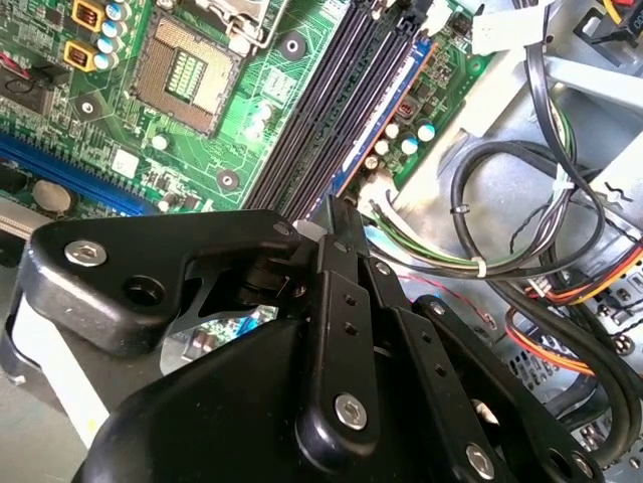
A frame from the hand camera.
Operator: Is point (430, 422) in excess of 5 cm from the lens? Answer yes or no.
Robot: Yes.
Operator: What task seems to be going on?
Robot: Working inside a desktop computer
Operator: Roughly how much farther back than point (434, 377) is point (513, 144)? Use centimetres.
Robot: 12.6
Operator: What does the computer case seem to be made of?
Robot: Metal
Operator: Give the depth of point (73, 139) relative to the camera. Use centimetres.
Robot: 20.6
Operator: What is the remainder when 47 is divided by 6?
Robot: The remainder is 5.
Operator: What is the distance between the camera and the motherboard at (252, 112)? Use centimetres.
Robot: 19.5
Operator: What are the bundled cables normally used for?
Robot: Carrying power or signals
